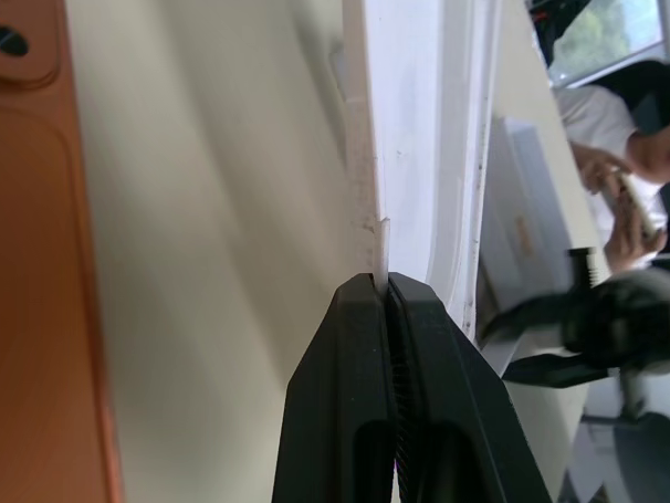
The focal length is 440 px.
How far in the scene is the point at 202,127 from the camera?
0.144 metres

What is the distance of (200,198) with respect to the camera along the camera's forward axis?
0.137m

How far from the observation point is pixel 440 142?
14.9 centimetres

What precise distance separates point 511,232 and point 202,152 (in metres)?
0.264

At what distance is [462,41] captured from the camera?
147mm

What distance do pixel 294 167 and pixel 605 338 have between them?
0.197 m

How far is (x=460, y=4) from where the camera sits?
0.468 ft

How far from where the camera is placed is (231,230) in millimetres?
143

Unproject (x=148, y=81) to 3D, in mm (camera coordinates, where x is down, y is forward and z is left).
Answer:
(-52, 133, 57)

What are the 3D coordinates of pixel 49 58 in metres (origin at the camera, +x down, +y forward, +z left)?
(-0.046, 0.103, 0.068)

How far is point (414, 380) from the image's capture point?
0.063 meters

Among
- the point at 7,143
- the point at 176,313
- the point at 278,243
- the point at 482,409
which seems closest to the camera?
the point at 482,409

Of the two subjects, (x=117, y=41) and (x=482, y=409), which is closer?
(x=482, y=409)

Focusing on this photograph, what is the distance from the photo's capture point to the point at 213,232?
0.451ft

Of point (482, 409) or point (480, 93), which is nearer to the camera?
point (482, 409)

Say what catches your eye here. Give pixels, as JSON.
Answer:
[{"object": "person", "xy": [635, 169]}]

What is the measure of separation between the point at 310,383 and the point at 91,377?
0.059 metres

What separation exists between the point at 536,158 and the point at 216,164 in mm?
318
